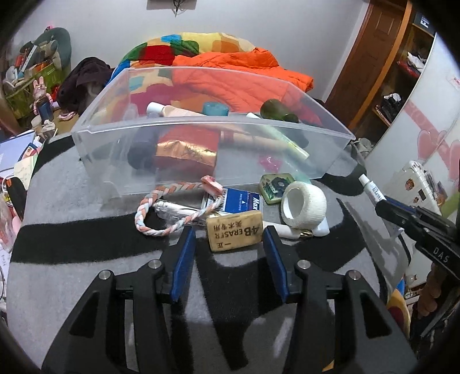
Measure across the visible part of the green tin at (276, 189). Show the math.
Physical span ≈ 3.0 cm
Endpoints: (276, 173), (277, 203)
Span in the image = √((277 − 276)² + (203 − 173)²) = 30 px
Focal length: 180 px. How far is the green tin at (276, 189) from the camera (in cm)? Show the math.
Depth = focal length × physical span / span in the image = 180 × 3.0 / 30 = 18.0 cm
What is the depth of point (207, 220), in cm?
12.1
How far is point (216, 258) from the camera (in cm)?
12.2
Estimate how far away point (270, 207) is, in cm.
16.4
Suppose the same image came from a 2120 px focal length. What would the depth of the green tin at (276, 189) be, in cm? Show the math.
Depth = focal length × physical span / span in the image = 2120 × 3.0 / 30 = 212.0 cm
